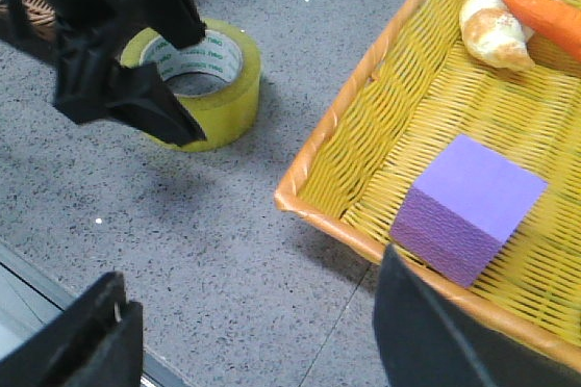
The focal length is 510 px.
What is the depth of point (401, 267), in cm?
10.7
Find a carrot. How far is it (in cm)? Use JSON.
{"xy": [552, 18], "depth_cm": 41.8}
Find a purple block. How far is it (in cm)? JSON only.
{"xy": [463, 207], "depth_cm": 30.0}
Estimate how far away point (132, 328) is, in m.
0.110
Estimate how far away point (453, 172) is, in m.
0.316
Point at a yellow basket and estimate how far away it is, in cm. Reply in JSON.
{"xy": [415, 93], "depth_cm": 43.3}
